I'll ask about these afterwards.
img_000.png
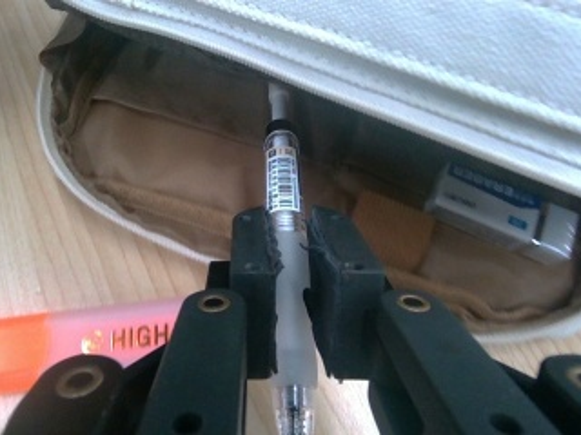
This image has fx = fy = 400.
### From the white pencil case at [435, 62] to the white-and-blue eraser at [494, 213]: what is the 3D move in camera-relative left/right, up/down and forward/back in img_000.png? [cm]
right 4.0 cm, then down 3.1 cm, then forward 4.4 cm

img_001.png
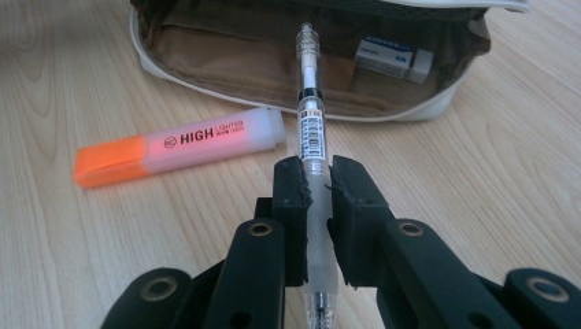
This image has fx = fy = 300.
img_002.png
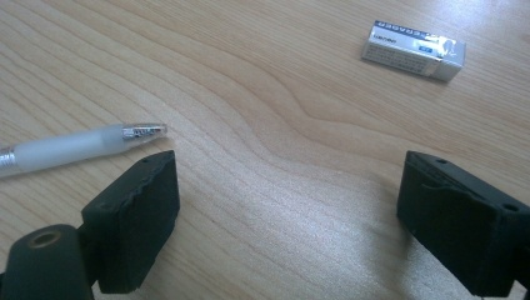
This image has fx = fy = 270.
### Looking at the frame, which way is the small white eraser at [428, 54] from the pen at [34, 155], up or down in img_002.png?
up

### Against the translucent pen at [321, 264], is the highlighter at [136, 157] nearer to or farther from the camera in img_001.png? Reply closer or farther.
farther

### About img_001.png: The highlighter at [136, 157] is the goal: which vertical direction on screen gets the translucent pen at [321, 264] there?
up

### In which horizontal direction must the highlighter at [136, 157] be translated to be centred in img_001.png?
right

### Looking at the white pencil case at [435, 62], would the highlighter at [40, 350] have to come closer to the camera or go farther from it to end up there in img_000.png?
closer

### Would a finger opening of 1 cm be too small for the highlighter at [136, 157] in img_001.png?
yes

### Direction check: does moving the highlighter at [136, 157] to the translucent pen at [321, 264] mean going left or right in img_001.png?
right

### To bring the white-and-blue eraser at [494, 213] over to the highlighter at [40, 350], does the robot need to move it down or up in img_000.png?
down

